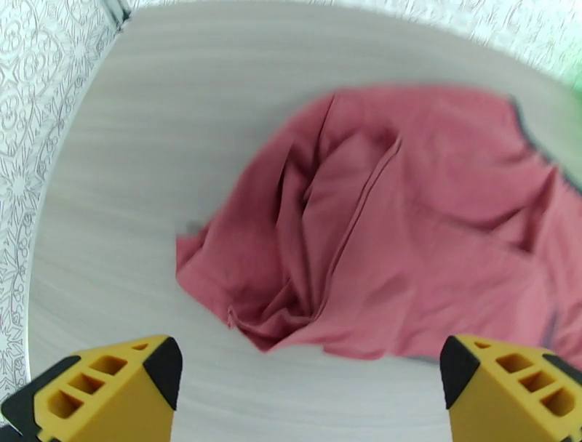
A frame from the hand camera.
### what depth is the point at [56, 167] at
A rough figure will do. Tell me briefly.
Maybe 27 cm.

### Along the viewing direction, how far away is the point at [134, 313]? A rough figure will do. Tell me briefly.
Estimated at 24 cm.

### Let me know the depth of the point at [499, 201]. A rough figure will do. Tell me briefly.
Close to 27 cm.

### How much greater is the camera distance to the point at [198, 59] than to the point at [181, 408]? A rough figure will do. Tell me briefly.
About 10 cm further away.

